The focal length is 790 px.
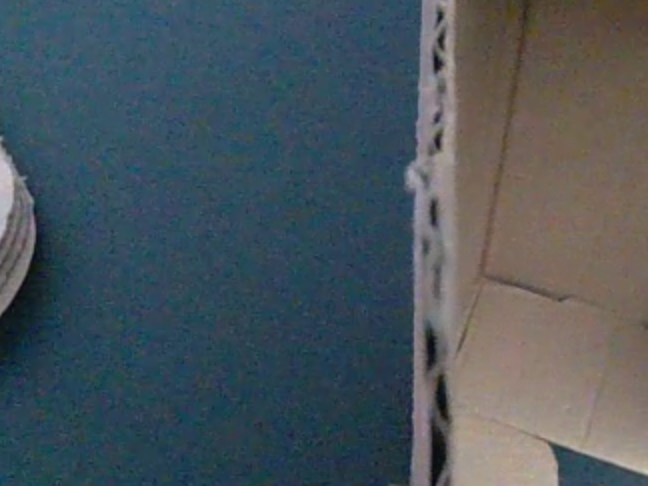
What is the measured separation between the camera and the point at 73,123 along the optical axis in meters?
0.341

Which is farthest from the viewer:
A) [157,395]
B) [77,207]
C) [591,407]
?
[77,207]

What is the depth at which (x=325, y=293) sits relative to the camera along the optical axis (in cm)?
28.8

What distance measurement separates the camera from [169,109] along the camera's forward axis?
339mm

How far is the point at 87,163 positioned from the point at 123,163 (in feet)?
0.048

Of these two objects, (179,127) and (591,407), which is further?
(179,127)

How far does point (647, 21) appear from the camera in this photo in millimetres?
148

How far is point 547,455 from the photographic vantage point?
245 mm

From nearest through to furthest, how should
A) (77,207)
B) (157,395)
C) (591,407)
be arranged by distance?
(591,407) → (157,395) → (77,207)

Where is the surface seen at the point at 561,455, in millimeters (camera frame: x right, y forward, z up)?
(77, 248, -69)

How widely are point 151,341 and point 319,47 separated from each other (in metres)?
0.147

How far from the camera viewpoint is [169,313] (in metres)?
0.291

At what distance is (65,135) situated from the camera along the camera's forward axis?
13.31 inches

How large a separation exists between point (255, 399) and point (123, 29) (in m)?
0.188

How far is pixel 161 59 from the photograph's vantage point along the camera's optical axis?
13.92 inches

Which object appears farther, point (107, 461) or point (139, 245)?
point (139, 245)

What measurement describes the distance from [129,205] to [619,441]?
7.93 inches

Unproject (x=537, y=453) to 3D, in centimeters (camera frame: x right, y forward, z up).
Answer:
(6.9, 24.6, -6.8)

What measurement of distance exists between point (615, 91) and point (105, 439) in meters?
0.198

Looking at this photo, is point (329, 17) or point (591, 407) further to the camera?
point (329, 17)

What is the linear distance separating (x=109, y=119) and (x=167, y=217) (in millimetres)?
58

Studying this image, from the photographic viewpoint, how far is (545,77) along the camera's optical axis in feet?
0.561

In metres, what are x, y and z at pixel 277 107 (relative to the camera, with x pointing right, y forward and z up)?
(-0.019, 0.333, 0.056)
